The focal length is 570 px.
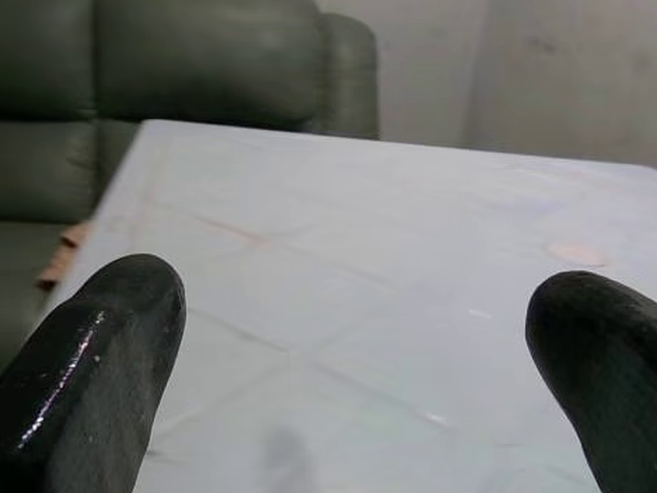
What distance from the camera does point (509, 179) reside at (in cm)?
72.8

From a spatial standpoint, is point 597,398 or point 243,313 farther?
point 243,313

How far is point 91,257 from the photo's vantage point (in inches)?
14.48

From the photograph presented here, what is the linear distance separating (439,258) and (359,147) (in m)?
0.366

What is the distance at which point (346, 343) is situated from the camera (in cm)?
31.1

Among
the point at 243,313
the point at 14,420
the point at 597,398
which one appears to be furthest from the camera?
the point at 243,313

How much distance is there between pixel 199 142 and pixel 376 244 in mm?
346

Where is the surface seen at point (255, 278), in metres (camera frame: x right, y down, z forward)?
(-0.047, 0.020, 0.371)

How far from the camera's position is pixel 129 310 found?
0.078 m

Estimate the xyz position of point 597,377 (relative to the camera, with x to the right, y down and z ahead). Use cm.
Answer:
(3.9, 1.9, 8.3)

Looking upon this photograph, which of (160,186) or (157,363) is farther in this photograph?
(160,186)

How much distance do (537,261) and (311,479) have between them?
1.028ft

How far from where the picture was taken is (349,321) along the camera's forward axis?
0.335 metres

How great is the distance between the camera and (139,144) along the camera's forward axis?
654 millimetres

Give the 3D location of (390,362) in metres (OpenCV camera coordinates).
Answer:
(0.032, 0.060, 0.301)

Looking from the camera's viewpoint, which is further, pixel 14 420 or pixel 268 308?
pixel 268 308

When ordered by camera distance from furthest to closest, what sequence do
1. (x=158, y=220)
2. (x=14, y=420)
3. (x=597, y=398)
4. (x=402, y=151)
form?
(x=402, y=151), (x=158, y=220), (x=597, y=398), (x=14, y=420)

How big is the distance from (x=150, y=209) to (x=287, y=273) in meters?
0.152

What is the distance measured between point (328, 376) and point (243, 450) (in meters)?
0.067

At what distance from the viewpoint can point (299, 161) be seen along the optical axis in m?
0.696

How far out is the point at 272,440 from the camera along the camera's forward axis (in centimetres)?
23.4

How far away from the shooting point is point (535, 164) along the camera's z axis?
80.1 cm

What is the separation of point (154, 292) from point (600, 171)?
32.87 inches
